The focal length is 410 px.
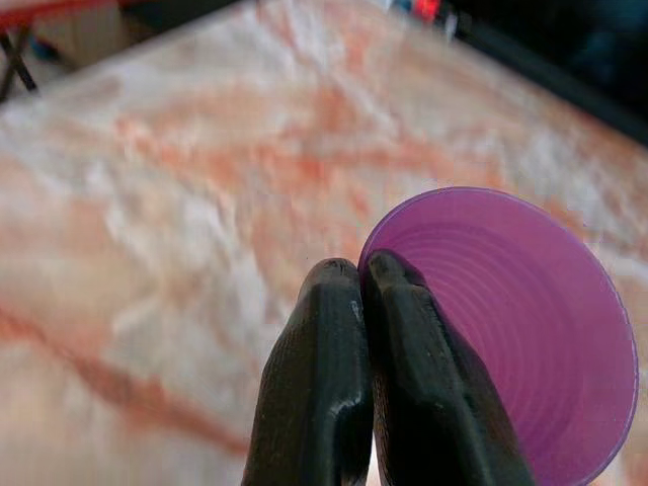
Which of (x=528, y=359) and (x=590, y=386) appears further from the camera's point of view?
(x=528, y=359)

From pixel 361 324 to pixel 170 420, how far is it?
0.589 feet

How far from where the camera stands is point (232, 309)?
25.8cm

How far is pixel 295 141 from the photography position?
0.386 m

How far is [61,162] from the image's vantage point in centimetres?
27.9

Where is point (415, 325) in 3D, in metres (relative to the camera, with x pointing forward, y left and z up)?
(0.066, -0.014, -0.013)

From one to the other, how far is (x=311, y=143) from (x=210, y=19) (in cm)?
21.7

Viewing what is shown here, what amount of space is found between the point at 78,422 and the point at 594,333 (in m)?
0.215

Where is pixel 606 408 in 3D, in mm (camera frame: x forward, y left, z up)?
(99, -67, -40)

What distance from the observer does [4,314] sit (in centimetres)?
21.0

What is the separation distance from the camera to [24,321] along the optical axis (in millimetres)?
211

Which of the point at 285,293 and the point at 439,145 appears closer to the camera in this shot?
the point at 285,293

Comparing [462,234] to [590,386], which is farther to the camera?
[462,234]

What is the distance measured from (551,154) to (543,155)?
0.023 meters

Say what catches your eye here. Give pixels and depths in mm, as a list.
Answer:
- purple plastic cup [516, 334]: 131 mm

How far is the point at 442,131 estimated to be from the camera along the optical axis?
1.653ft

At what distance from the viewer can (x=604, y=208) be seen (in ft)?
1.760

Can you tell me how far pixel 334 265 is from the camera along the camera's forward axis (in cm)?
8.7
